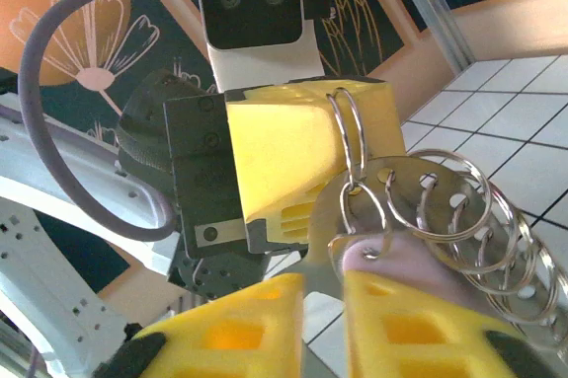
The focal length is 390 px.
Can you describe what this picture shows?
A robot's yellow gripper fingers are in front of a pink item and a chain of metal rings, with another yellow and black device, white machine parts, a tiled surface and flower-patterned panels behind.
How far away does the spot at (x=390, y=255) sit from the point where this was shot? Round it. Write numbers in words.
nine centimetres
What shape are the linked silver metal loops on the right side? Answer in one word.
Round
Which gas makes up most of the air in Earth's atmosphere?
Nitrogen
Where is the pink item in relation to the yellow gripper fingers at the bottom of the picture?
It is just above the yellow fingers, next to the right one.
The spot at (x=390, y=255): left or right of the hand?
right
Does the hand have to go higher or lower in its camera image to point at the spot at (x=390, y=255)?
up
